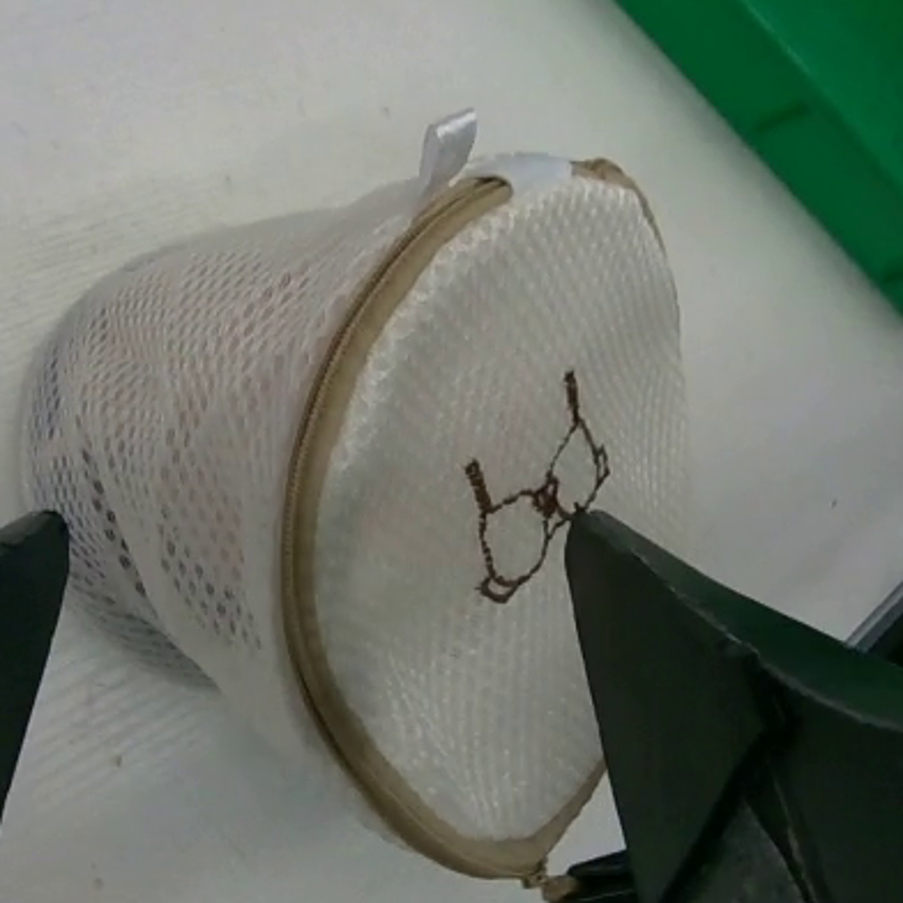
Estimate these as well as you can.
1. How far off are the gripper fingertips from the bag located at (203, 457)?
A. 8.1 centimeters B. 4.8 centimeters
B. 4.8 centimeters
